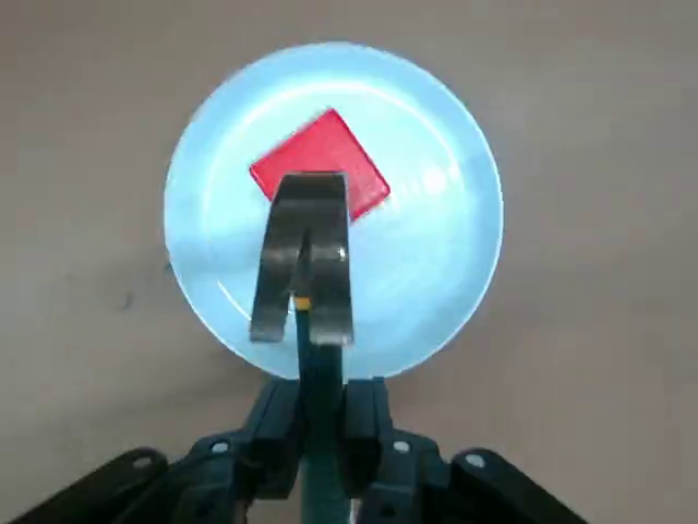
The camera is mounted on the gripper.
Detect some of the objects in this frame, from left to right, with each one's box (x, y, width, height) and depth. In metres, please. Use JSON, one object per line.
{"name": "light blue plate", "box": [165, 43, 338, 335], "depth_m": 0.250}
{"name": "red square block", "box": [250, 109, 140, 113], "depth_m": 0.212}

